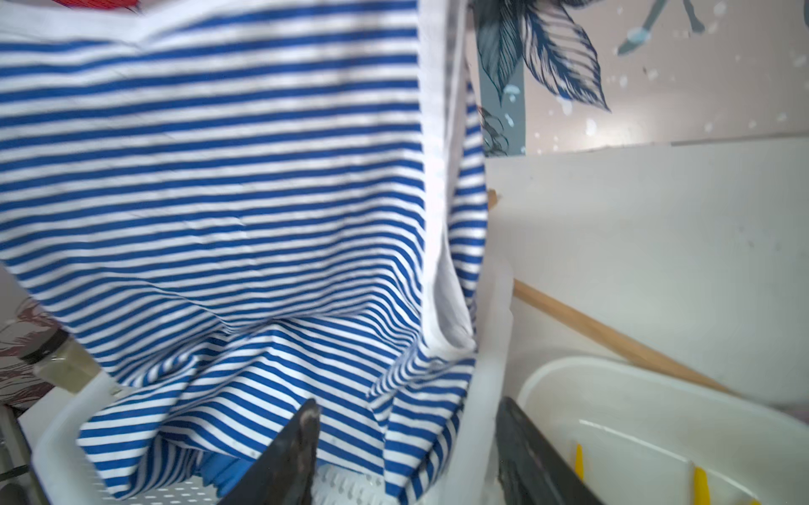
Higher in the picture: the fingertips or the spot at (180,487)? the fingertips
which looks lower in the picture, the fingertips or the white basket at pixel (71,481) the white basket at pixel (71,481)
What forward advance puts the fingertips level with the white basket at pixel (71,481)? 4.5 cm
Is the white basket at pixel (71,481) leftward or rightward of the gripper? left
